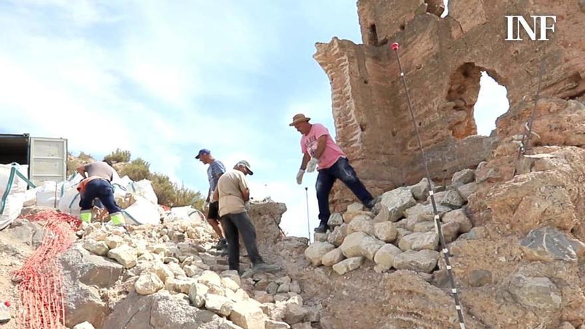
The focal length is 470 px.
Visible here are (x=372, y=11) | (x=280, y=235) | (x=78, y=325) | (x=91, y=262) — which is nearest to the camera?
(x=78, y=325)

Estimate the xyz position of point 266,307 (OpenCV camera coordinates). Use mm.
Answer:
(-254, 1381, 4500)

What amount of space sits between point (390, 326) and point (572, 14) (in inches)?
183

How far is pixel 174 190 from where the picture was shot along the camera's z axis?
52.9ft

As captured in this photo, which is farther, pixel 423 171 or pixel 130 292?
pixel 423 171

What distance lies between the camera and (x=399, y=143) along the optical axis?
25.9ft

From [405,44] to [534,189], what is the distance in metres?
4.74

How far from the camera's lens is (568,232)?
12.5 feet

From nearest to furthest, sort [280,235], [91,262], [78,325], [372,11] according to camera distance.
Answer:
[78,325] → [91,262] → [280,235] → [372,11]

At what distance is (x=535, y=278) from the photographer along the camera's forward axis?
11.8 feet

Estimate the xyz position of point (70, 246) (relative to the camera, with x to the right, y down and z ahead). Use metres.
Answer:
(-2.54, 0.95, 5.34)

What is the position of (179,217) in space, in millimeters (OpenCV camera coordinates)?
(-2101, 979, 8680)

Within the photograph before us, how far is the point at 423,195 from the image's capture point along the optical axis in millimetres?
5605

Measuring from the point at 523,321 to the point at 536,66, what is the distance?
12.7 ft

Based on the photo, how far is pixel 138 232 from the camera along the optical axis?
656 centimetres

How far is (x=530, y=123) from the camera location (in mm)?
4707

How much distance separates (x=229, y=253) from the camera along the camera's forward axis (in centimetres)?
571

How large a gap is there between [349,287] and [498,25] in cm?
449

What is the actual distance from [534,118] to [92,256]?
16.4 feet

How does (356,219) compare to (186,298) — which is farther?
(356,219)

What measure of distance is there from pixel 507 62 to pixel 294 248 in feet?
13.0

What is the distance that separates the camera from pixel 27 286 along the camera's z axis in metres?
4.71

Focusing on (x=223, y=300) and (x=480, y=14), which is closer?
(x=223, y=300)
